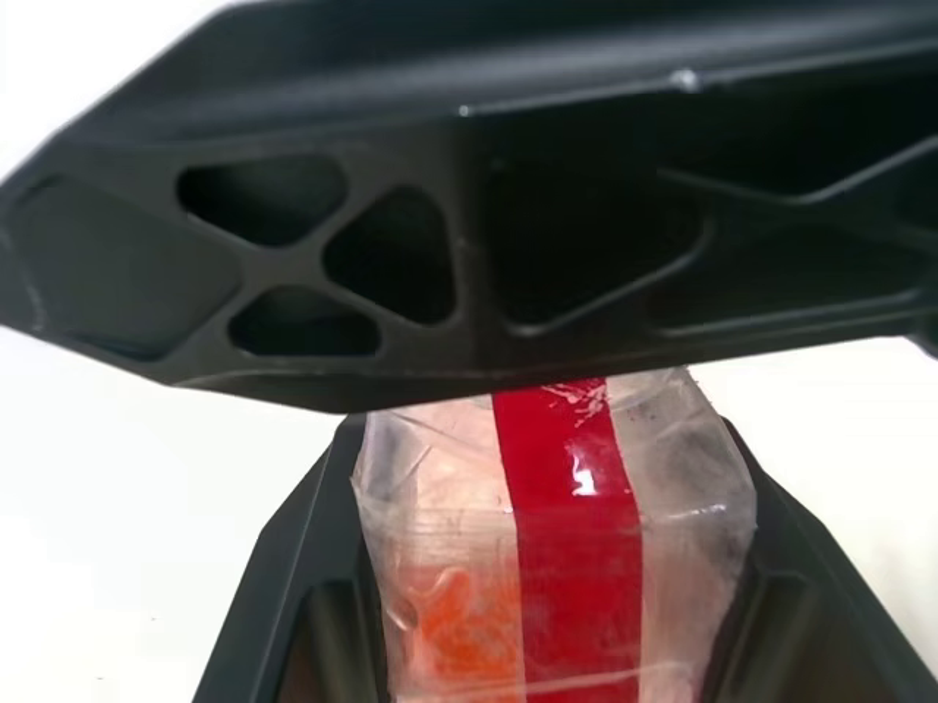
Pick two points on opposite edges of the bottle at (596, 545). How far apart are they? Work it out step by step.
Real size ≈ 4.0 cm
Endpoints: (375, 574), (753, 526)
Apparent size = √((753 - 375)² + (574 - 526)²) = 381 px
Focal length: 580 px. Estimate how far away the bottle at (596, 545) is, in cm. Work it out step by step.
Distance from the camera = focal length · real size / apparent size = 580 · 4.0 / 381 = 6.1 cm
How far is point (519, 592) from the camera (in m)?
0.060
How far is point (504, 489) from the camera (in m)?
0.060
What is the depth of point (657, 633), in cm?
6.2
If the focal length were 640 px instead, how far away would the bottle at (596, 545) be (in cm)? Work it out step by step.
Distance from the camera = focal length · real size / apparent size = 640 · 4.0 / 381 = 6.7 cm
